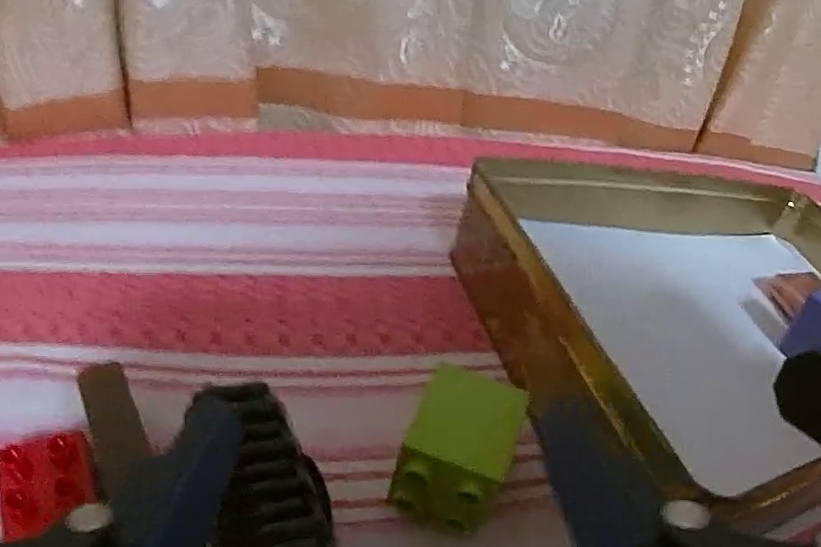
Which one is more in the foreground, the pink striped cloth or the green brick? It looks like the green brick is nearer.
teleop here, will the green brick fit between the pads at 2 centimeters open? no
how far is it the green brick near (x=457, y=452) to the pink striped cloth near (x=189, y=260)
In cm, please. About 16.3 centimeters apart.
